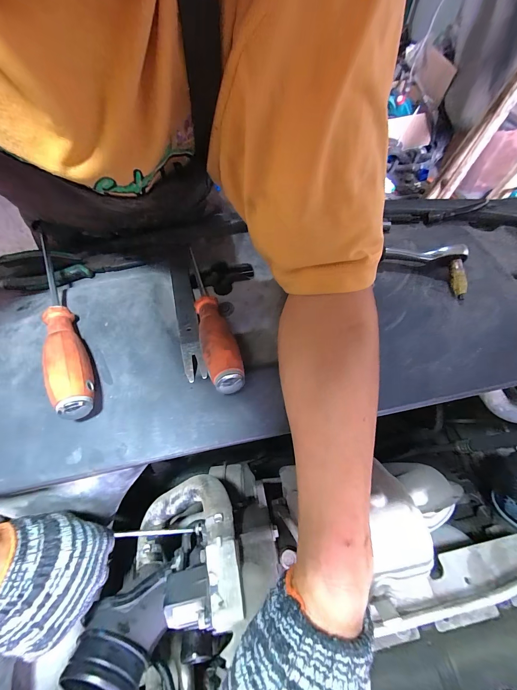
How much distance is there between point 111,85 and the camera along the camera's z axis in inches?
6.39

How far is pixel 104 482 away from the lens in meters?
0.274

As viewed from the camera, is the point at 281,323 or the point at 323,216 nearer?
the point at 323,216

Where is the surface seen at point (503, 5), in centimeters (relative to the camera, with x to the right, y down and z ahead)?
(124.1, -171.5, 144.2)

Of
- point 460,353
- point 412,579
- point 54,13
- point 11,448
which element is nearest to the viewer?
point 54,13

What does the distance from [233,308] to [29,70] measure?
22.4cm

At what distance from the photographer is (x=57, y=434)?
24.2 centimetres

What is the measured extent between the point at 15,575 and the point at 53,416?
0.113 m

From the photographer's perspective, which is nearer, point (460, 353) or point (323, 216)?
point (323, 216)

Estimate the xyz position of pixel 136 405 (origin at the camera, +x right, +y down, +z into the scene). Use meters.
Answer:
(-0.107, 0.053, 0.250)

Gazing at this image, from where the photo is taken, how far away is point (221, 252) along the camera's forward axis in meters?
0.399

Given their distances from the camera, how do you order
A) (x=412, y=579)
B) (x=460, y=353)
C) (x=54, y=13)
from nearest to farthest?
(x=54, y=13)
(x=460, y=353)
(x=412, y=579)

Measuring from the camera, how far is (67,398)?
22.2 centimetres

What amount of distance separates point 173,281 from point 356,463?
0.920ft

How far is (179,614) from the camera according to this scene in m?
0.247

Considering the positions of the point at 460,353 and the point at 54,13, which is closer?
the point at 54,13

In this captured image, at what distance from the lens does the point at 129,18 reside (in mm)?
145

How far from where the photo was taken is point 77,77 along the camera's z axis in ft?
0.504

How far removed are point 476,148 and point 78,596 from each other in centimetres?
201.7

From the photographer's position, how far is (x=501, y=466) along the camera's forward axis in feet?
1.829

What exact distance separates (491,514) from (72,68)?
661 mm

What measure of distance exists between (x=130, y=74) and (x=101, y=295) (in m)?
0.215

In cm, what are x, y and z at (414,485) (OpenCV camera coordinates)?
(19.0, 17.2, 34.9)
